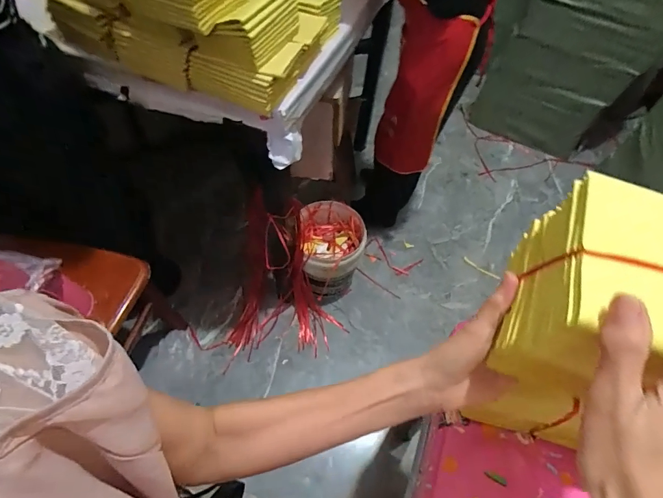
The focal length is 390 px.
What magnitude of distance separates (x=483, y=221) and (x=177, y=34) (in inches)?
52.78

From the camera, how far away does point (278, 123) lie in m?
0.716

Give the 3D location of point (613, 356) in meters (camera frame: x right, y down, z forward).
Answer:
(0.148, 0.056, 0.203)

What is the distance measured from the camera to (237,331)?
4.312 feet

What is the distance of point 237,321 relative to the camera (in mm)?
1329

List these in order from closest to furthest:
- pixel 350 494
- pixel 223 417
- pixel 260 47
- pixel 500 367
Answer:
pixel 500 367
pixel 223 417
pixel 260 47
pixel 350 494

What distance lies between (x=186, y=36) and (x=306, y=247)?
701 millimetres

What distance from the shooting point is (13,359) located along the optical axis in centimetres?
21.3

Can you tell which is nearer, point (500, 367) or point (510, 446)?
point (500, 367)

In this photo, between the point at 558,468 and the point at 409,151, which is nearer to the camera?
the point at 558,468

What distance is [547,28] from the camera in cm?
149.3

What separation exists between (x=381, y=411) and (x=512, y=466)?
0.241m

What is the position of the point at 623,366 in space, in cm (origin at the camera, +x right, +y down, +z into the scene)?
(15.0, 6.0, 19.9)

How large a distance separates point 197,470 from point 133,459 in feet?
0.456

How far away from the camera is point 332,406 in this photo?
1.171 ft

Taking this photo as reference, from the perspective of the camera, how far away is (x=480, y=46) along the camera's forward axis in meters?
0.916

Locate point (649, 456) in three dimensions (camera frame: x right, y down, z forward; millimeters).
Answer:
(150, 98, 183)

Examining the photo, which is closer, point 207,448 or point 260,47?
point 207,448

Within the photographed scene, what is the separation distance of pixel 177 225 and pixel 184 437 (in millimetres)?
1304

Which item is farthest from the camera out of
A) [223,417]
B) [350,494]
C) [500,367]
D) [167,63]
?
[350,494]

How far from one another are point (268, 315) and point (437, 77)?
2.966 ft

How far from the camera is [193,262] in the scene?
5.098ft

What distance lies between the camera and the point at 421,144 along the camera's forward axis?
1174 millimetres
